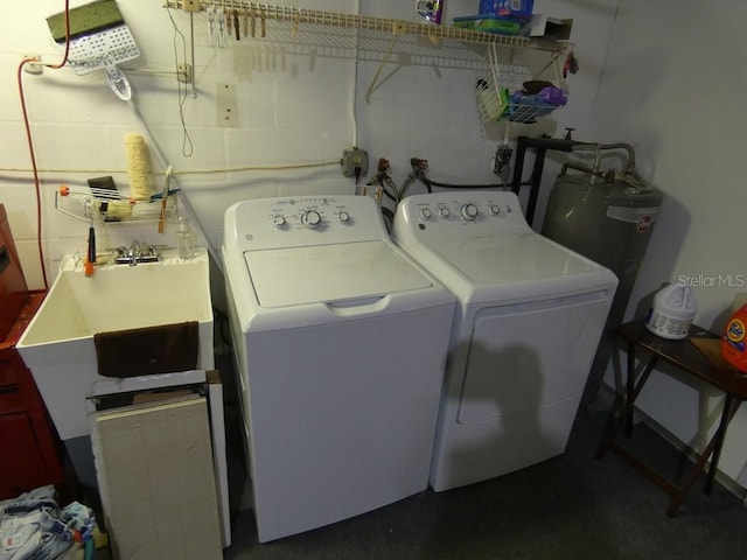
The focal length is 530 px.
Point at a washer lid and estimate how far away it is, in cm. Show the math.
Location: (330, 273)
Opposite edges: (251, 275), (419, 271)
Size in pixels = sqrt((419 - 251)**2 + (275 - 271)**2) = 168 px
Real size ~ 52.7 cm
Depth = focal length * real size / size in pixels = 530 * 52.7 / 168 = 166.3 cm
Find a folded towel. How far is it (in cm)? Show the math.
Location: (148, 350)
Opposite edges: (96, 356), (199, 344)
Size in pixels = sqrt((199 - 96)**2 + (356 - 344)**2) = 104 px
Real size ~ 28.6 cm
Depth = focal length * real size / size in pixels = 530 * 28.6 / 104 = 145.8 cm
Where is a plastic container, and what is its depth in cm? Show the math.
Location: (488, 25)
Opposite edges: (454, 20), (521, 28)
Size in pixels = sqrt((521 - 454)**2 + (28 - 20)**2) = 67 px
Real size ~ 24.4 cm
Depth = focal length * real size / size in pixels = 530 * 24.4 / 67 = 193.0 cm
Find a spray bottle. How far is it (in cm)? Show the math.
Location: (184, 239)
Opposite edges: (183, 216), (186, 259)
Size in pixels = sqrt((186 - 183)**2 + (259 - 216)**2) = 43 px
Real size ~ 16.0 cm
Depth = focal length * real size / size in pixels = 530 * 16.0 / 43 = 197.2 cm
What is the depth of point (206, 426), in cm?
157.8
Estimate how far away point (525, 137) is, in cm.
238.0
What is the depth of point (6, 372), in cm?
151.5
